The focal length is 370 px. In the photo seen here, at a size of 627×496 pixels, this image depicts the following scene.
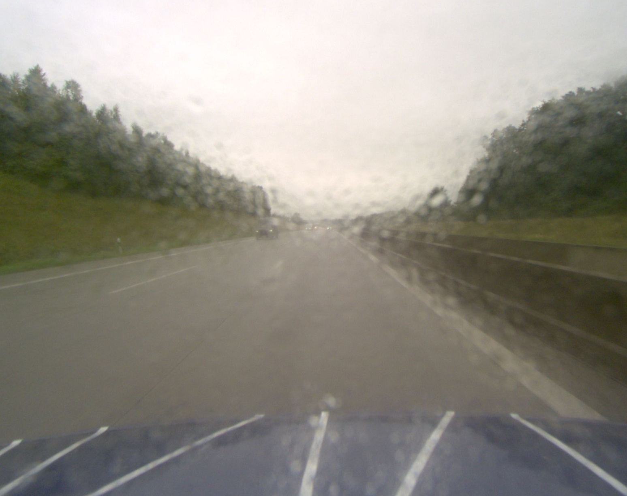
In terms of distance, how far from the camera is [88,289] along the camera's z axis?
35.4 ft

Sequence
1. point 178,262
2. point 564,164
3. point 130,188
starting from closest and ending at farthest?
point 178,262
point 130,188
point 564,164

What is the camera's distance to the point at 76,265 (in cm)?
1801

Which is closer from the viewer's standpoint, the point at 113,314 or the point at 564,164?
the point at 113,314

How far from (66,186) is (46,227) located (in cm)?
1186

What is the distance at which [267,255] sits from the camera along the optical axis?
2044 centimetres

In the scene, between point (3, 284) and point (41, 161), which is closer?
point (3, 284)

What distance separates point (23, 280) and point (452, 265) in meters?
14.1

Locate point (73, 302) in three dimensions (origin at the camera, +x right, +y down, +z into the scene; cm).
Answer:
(-560, 125, 895)

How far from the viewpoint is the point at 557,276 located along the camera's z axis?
882 cm

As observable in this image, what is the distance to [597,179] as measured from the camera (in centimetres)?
5364

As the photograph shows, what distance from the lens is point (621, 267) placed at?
6.95 meters

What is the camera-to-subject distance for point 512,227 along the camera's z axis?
53.7 meters

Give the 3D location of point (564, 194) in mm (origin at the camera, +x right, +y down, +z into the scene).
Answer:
(39896, -8537, 56643)

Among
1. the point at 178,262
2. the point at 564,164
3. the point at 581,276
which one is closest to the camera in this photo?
the point at 581,276

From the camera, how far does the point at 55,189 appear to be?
3291 centimetres

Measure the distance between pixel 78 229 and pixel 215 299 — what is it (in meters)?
23.6

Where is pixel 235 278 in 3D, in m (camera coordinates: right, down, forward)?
(-2.41, 0.94, 11.75)

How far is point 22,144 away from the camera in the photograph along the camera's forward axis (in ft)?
107

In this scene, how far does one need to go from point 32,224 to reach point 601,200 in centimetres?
6785

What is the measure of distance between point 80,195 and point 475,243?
122 feet

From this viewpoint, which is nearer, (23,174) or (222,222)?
(23,174)

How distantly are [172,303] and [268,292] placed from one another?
2199 millimetres
